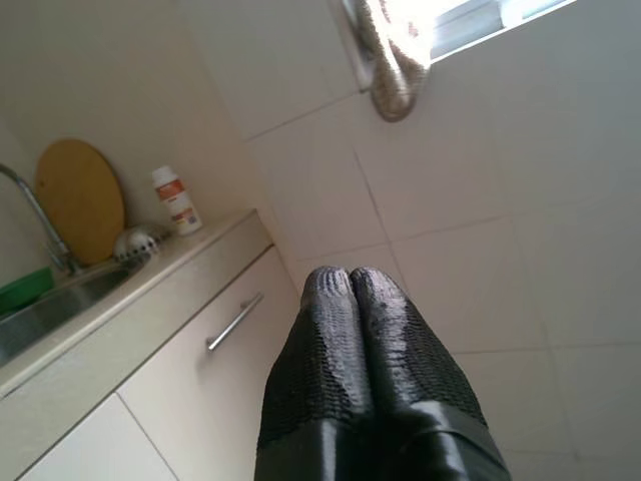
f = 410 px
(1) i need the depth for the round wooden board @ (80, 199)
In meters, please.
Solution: about 0.873m
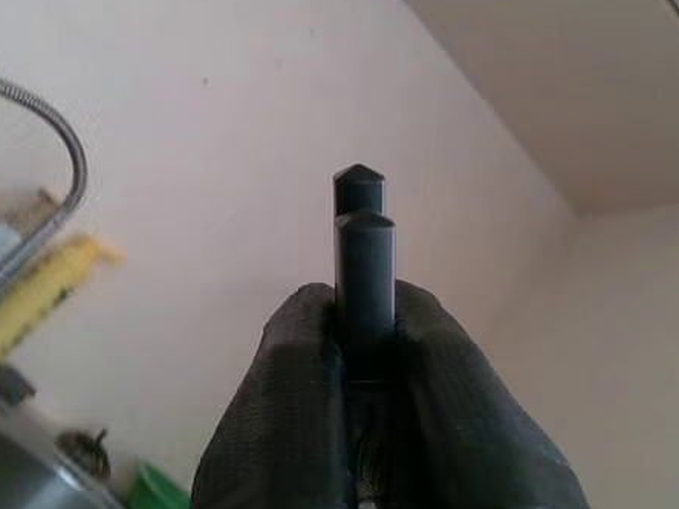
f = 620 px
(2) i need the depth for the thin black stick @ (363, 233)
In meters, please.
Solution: about 0.081m
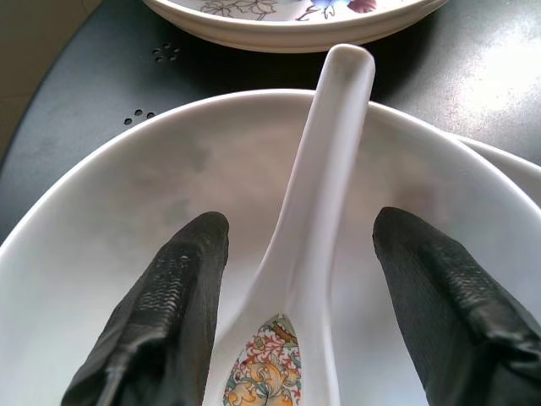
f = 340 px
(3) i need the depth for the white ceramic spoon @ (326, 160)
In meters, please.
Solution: about 0.102m
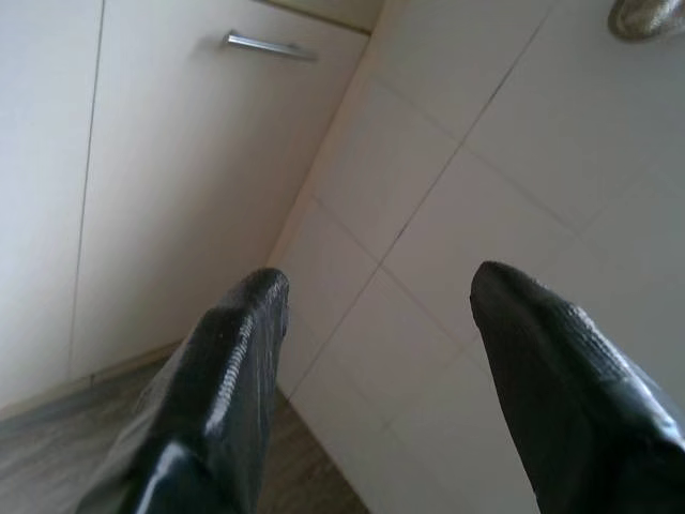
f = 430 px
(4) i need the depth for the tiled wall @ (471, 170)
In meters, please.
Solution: about 0.591m
